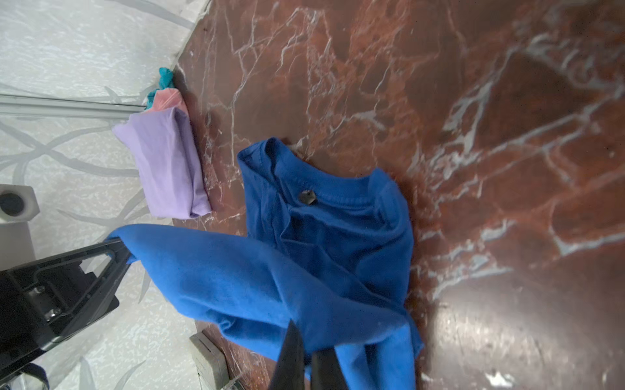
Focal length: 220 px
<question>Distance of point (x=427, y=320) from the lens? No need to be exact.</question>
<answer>around 17 cm</answer>
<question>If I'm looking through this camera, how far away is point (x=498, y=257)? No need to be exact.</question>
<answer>around 13 cm</answer>
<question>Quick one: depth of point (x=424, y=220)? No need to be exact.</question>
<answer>around 15 cm</answer>
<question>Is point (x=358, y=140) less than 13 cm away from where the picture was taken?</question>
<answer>nope</answer>
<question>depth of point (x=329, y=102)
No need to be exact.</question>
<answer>around 19 cm</answer>
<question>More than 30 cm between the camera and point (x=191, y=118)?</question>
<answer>yep</answer>
